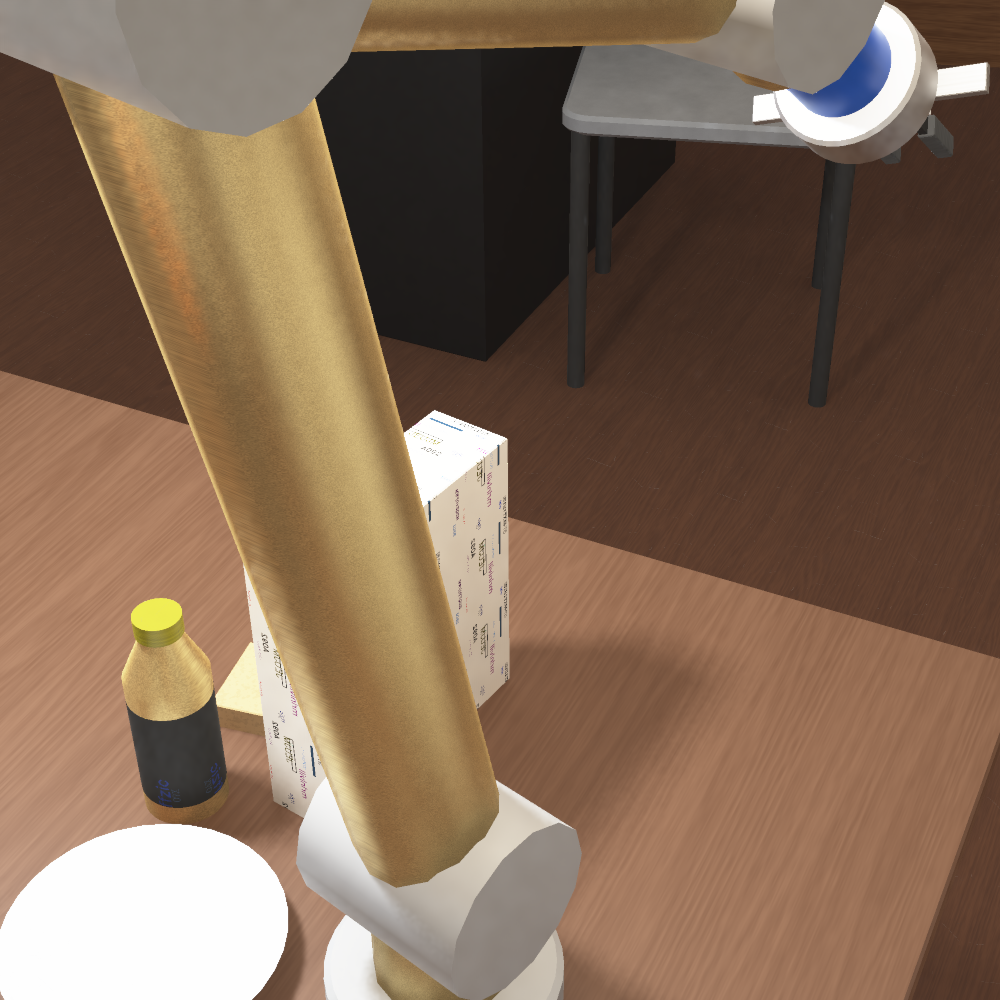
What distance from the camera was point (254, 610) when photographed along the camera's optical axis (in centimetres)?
97.0

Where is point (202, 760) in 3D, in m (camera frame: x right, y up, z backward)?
(-0.184, -0.161, -1.030)

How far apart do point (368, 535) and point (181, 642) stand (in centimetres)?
37.3

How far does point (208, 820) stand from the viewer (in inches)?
41.58

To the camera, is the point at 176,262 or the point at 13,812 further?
the point at 13,812

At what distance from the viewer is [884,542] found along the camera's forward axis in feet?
7.62

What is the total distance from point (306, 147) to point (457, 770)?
0.34 metres

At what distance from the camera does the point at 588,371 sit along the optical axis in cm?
269.2

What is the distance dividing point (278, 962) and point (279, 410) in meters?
0.48

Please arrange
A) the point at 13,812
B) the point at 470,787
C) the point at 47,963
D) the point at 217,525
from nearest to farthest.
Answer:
the point at 470,787 → the point at 47,963 → the point at 13,812 → the point at 217,525

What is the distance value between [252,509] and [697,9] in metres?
0.28

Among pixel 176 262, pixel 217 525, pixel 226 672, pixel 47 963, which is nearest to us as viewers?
pixel 176 262

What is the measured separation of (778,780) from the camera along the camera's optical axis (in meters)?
1.08

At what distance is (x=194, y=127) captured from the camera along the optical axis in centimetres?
48.2

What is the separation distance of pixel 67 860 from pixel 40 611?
10.57 inches

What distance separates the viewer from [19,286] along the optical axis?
2938mm

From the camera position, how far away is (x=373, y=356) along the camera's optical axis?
0.62 metres

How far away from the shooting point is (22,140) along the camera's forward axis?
3437 mm

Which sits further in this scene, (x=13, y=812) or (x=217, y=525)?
(x=217, y=525)

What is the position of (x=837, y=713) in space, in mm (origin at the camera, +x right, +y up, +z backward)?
(228, -144, -1129)

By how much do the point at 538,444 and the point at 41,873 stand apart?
1595 millimetres

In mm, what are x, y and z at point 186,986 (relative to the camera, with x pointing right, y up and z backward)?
(-178, -277, -949)
